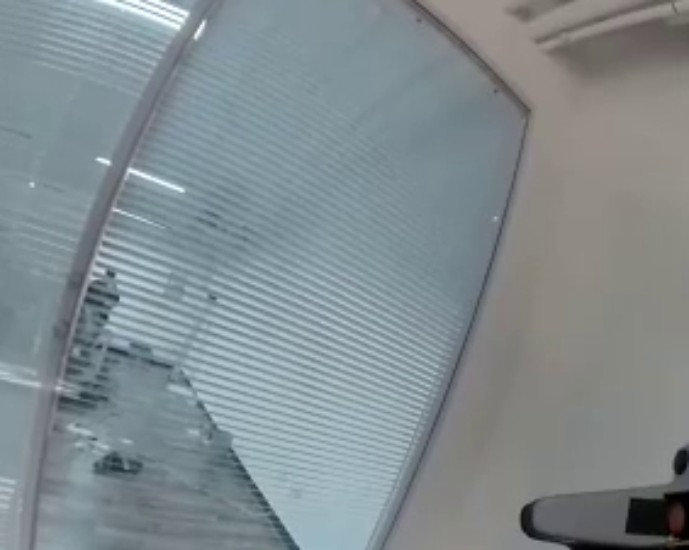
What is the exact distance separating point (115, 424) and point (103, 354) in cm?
16.8

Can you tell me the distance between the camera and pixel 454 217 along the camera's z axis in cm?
124.1

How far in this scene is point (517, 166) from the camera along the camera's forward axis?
1423 mm

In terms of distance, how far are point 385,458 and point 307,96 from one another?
1.079m

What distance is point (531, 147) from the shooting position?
147.0cm

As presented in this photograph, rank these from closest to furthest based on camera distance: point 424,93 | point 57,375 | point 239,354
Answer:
1. point 57,375
2. point 239,354
3. point 424,93

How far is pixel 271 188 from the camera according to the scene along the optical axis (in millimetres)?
940

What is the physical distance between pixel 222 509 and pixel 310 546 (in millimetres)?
340

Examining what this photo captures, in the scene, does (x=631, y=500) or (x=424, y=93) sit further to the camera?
(x=424, y=93)

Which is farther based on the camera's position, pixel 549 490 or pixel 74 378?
pixel 549 490

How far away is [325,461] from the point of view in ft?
3.141

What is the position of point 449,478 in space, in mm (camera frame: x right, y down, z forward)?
(400, 699, 1166)

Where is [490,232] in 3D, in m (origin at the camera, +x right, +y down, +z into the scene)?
(0.508, -0.165, 1.330)

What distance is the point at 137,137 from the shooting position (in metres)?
0.770

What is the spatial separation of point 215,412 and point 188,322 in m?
0.232

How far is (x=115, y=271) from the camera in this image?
0.746 meters

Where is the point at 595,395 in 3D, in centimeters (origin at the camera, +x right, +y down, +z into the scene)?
(82.8, 33.0, 106.1)

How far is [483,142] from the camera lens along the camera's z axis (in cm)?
133.8

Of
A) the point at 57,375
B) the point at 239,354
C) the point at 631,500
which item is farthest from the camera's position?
the point at 239,354

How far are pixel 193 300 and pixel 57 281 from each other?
0.997 feet

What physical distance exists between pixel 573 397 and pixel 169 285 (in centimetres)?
125.5

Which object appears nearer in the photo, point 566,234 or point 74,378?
point 74,378

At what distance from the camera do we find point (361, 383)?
1.033 metres
